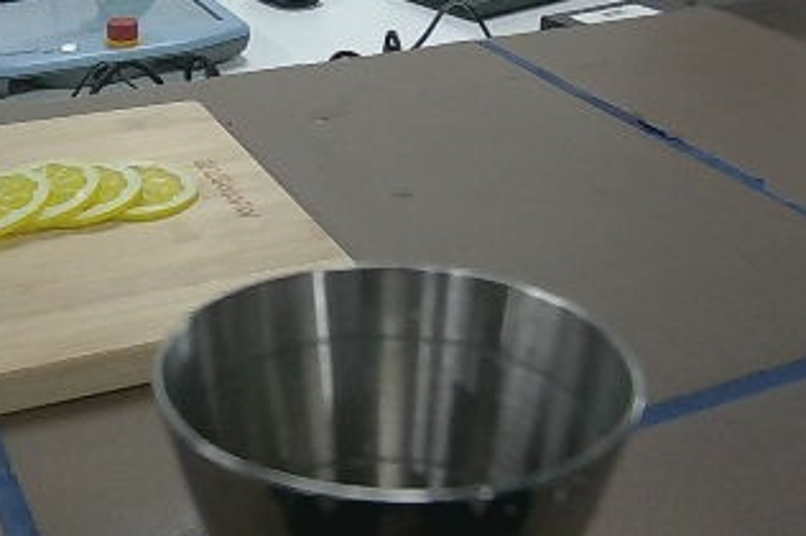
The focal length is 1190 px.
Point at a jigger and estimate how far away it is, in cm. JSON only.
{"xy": [401, 432], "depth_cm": 16.5}
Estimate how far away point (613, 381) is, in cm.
14.2
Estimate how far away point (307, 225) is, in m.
0.518
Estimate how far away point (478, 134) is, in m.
0.665
